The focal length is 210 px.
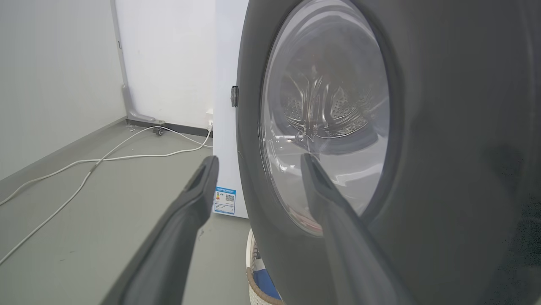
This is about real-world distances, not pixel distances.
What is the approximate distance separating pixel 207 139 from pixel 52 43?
75.1 centimetres

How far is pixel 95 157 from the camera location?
3.119ft

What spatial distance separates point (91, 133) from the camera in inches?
38.95

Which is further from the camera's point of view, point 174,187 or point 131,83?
point 131,83

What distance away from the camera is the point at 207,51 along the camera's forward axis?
103.6 centimetres

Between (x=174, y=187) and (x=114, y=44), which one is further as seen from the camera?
(x=114, y=44)

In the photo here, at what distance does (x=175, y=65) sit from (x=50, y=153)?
0.663m

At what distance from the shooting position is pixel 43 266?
1.716ft

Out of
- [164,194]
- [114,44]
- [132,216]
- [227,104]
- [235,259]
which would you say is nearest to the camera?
[227,104]

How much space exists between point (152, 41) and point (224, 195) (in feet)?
2.951

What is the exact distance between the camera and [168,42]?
1033 millimetres

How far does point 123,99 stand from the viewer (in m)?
1.161

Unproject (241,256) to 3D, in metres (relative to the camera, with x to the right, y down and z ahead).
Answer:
(-0.081, 0.325, 0.616)

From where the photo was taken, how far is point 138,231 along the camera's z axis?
2.154ft

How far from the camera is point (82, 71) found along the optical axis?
34.21 inches

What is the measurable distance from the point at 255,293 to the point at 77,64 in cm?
109.3

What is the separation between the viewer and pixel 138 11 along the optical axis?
0.969m

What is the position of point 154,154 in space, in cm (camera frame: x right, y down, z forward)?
(-57.4, 4.0, 104.1)

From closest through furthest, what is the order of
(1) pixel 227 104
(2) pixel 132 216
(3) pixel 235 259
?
(1) pixel 227 104 < (3) pixel 235 259 < (2) pixel 132 216

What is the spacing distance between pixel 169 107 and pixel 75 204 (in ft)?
2.203

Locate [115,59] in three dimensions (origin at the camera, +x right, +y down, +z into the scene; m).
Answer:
(-0.787, -0.447, 1.041)

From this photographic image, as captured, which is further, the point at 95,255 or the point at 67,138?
the point at 67,138

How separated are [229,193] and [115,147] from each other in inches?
30.58
